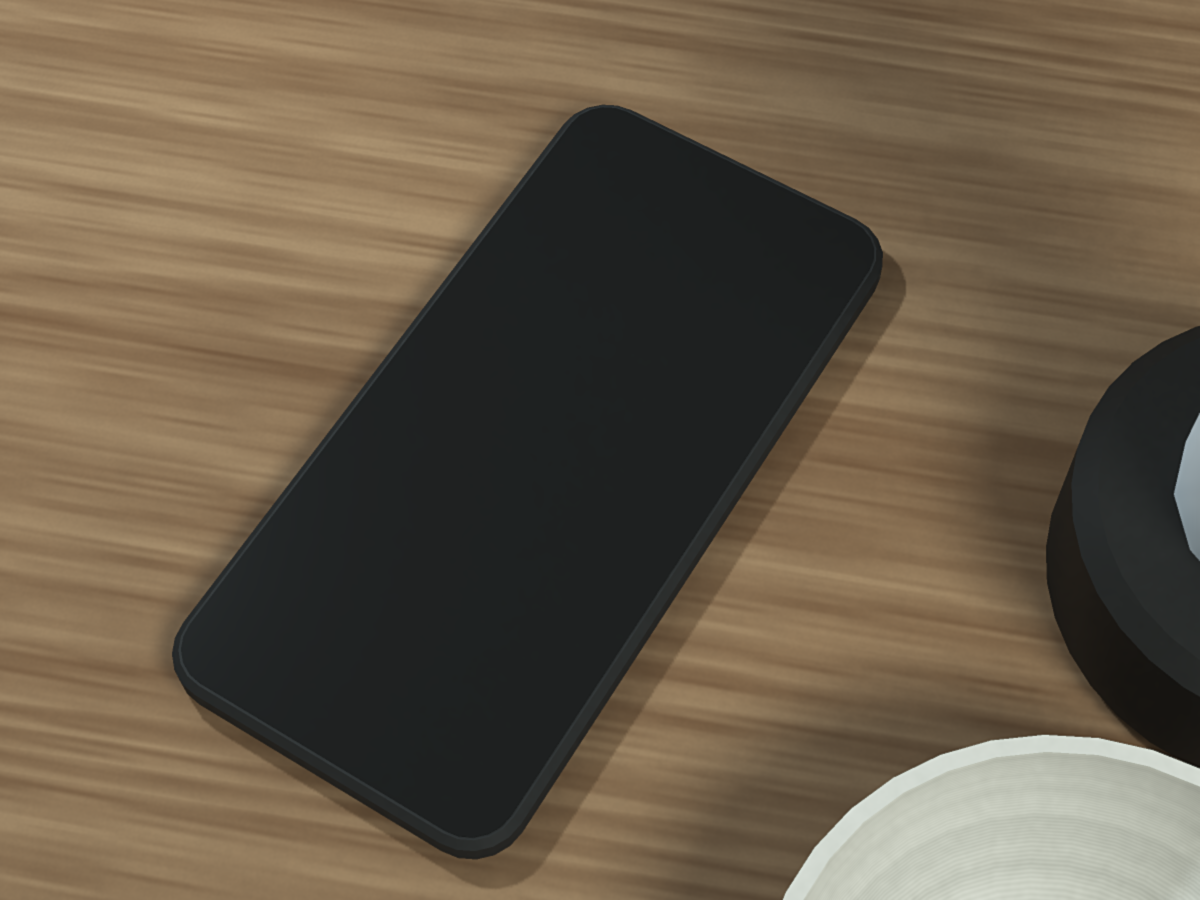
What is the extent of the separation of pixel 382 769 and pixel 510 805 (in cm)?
2.4

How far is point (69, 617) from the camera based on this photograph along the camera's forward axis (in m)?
0.409

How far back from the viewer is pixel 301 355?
435 mm

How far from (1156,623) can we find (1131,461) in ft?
0.103

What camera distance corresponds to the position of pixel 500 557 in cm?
40.4

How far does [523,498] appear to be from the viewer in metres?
0.410

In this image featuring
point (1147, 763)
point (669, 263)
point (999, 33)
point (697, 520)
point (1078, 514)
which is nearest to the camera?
point (1147, 763)

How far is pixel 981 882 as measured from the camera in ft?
1.222

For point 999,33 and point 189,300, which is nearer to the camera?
point 189,300

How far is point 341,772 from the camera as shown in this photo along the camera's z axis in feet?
1.263

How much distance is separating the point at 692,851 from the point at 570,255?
0.126m

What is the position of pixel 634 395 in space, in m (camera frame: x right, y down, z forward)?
(0.007, -0.011, 0.421)

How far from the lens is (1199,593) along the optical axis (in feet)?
1.213

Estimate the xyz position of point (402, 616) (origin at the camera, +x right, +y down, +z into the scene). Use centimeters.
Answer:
(-3.7, 3.1, 39.9)

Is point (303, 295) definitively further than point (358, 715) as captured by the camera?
Yes

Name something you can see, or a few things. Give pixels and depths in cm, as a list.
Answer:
- phone [529,479]: 41.2 cm

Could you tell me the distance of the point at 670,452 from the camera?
0.415m

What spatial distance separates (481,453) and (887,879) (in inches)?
4.49
